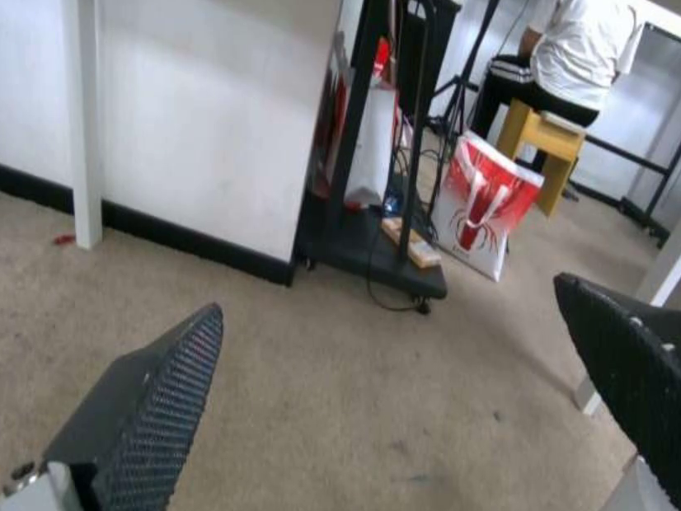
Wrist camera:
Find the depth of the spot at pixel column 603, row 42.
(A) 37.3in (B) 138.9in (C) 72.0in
(C)

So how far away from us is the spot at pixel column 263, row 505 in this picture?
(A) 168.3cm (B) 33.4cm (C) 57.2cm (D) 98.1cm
(C)

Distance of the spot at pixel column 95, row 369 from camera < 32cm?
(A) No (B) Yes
(A)

